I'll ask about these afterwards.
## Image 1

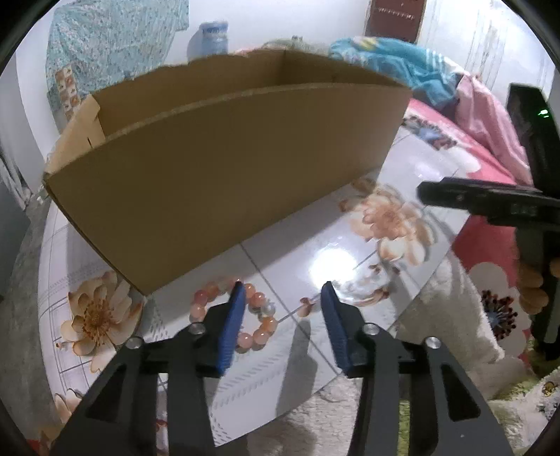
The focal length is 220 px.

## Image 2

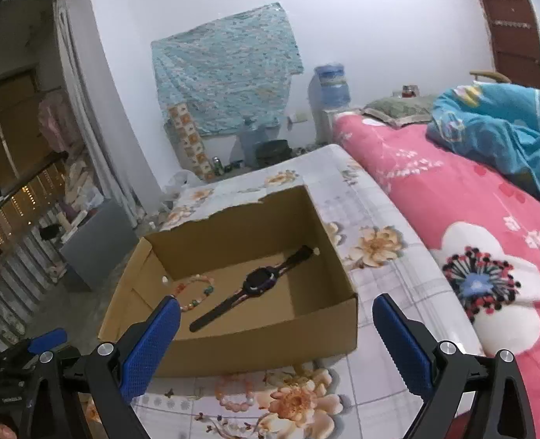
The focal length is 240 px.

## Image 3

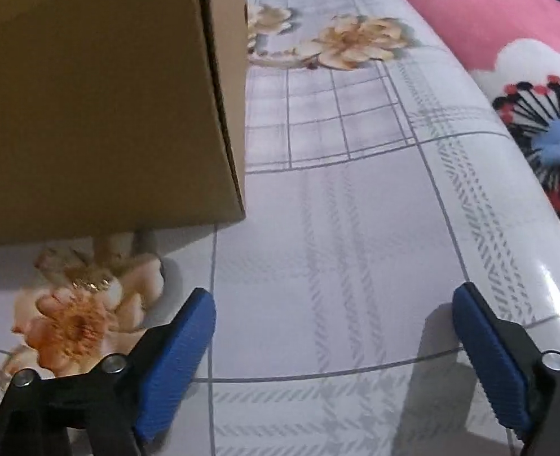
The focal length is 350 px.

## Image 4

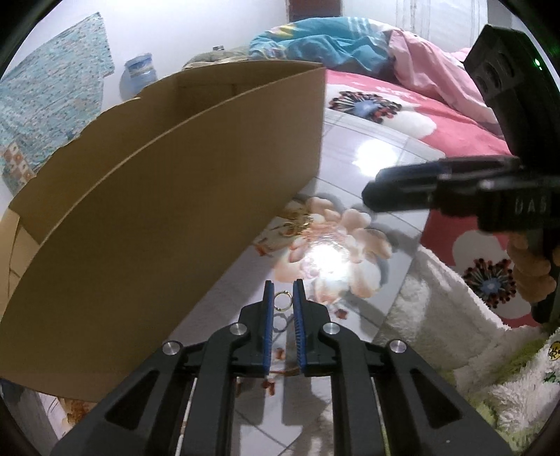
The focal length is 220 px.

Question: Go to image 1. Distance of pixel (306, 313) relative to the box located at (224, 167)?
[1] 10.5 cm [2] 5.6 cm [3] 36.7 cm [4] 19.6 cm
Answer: 1

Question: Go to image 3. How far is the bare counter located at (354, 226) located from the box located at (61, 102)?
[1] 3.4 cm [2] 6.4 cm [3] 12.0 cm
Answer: 3

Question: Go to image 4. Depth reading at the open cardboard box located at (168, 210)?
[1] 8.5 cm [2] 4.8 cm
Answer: 1

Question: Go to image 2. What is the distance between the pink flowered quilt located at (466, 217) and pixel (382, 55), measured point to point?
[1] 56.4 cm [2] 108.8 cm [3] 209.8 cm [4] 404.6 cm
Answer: 3

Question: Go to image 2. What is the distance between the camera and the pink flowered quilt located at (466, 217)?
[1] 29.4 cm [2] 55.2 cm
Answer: 1

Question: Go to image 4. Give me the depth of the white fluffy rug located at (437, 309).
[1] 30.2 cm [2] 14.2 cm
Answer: 2

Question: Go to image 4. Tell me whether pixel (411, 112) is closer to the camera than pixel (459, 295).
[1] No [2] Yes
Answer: 1

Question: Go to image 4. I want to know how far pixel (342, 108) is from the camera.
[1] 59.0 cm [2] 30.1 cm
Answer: 2

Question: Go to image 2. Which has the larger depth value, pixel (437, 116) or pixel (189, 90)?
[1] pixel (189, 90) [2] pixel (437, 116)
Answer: 1

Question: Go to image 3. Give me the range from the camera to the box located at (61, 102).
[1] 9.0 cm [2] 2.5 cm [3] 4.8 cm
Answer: 1

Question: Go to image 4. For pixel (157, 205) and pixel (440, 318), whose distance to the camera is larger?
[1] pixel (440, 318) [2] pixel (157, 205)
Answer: 1

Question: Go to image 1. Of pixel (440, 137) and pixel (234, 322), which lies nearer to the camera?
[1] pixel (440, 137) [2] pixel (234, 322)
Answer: 2

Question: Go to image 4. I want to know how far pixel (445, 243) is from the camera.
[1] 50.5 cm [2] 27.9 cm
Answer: 2

